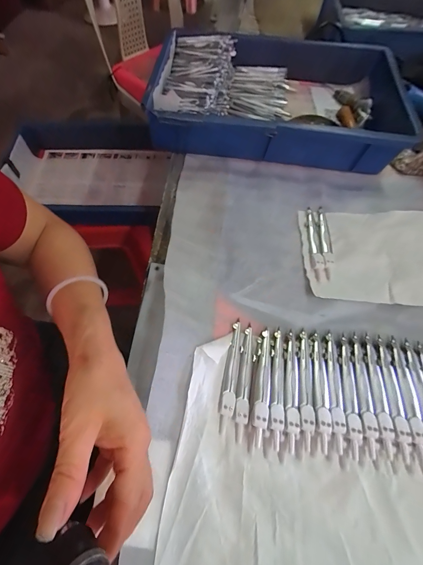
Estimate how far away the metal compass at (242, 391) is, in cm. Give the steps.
Edges: (248, 326), (239, 443)
Actual size ≈ 13.4 cm
Size in the image = √((248 - 239)² + (443 - 326)²) = 117 px
Focal length ≈ 260 px
Distance from the camera = focal length × actual size / size in the image = 260 × 13.4 / 117 = 29.8 cm
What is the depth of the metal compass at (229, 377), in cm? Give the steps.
Edges: (236, 321), (224, 434)
Actual size ≈ 13.0 cm
Size in the image = √((236 - 224)² + (434 - 321)²) = 114 px
Distance from the camera = focal length × actual size / size in the image = 260 × 13.0 / 114 = 29.6 cm
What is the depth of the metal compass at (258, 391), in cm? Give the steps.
Edges: (264, 329), (258, 448)
Actual size ≈ 13.1 cm
Size in the image = √((264 - 258)² + (448 - 329)²) = 119 px
Distance from the camera = focal length × actual size / size in the image = 260 × 13.1 / 119 = 28.6 cm
